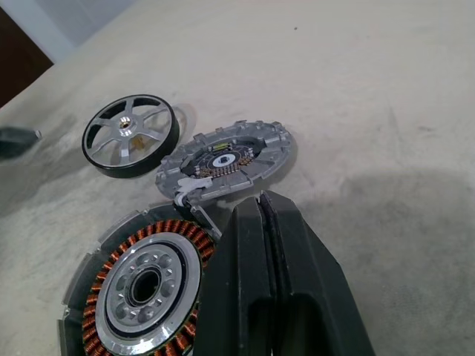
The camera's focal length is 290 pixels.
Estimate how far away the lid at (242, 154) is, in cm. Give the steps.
True size ≈ 8.6 cm
Endpoints: (156, 182), (291, 139)
Size in the image = √((291 − 156)² + (182 − 139)²) = 142 px
Distance = focal length × true size ÷ size in the image = 290 × 8.6 ÷ 142 = 17.6 cm
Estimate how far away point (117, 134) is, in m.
0.259
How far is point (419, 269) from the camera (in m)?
0.117
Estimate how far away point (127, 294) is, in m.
0.139
